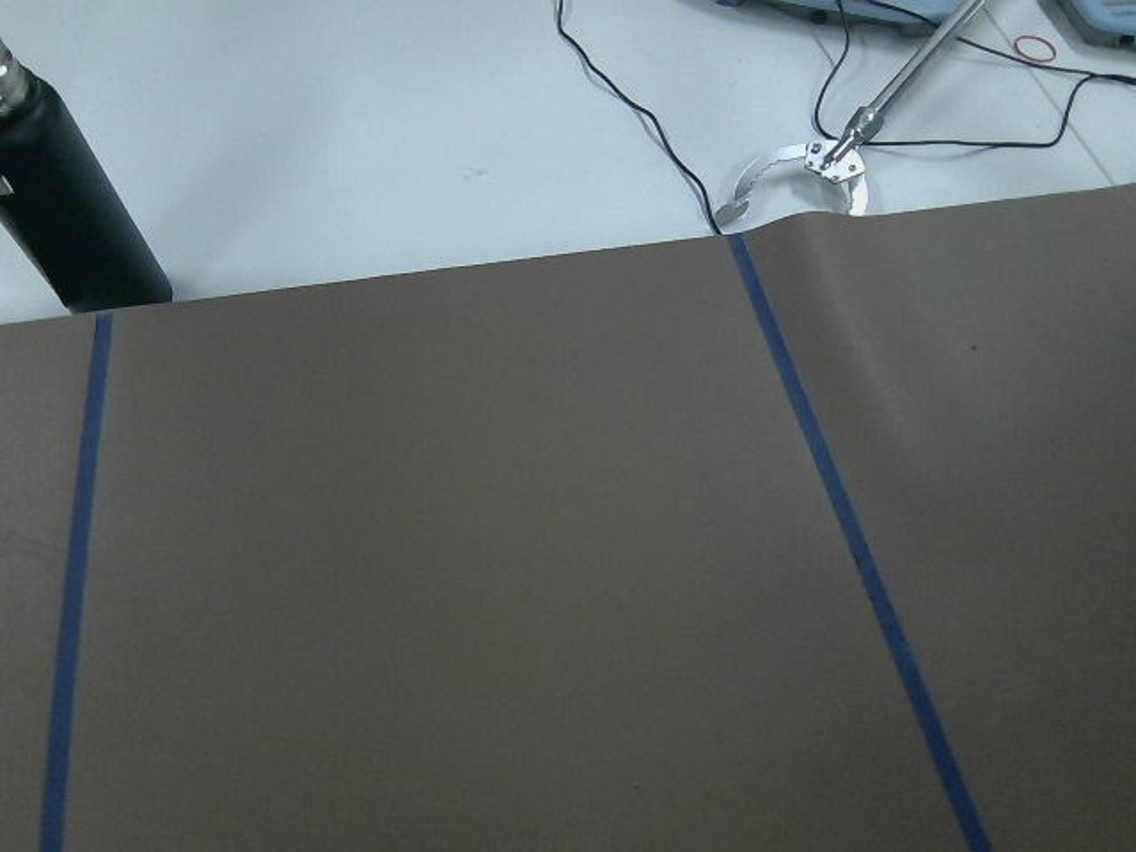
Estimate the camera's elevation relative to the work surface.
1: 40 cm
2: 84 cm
1: 40 cm
